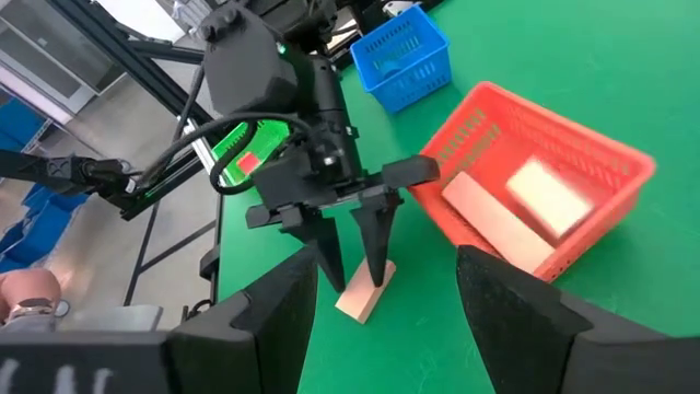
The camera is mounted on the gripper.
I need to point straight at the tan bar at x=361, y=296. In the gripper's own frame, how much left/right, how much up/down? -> 0.1 inches to the left, 5.4 inches down
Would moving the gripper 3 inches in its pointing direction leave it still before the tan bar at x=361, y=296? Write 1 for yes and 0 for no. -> 1
